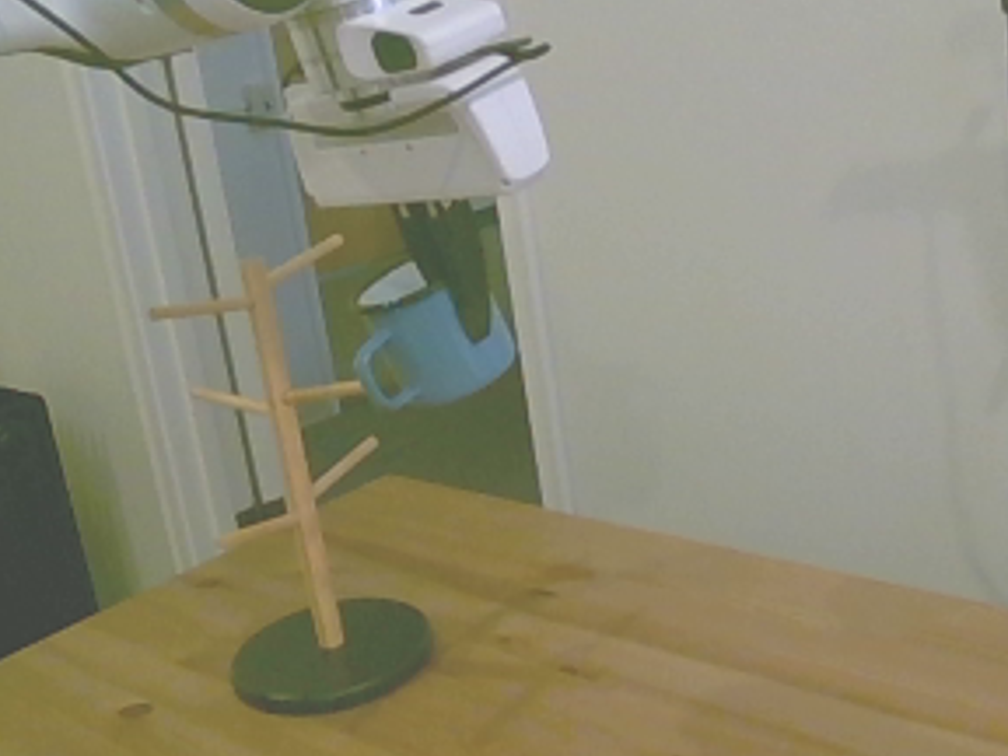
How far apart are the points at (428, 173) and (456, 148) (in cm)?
3.5
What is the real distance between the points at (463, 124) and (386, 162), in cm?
8.3
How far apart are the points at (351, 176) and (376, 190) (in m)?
0.022
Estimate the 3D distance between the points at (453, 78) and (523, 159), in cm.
5.9
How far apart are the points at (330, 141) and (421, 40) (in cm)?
14.8
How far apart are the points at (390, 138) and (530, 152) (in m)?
0.099
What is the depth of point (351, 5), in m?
0.769
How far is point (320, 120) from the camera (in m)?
0.864
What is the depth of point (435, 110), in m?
0.786
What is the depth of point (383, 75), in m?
0.772
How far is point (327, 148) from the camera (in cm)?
86.8
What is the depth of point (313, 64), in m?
0.794
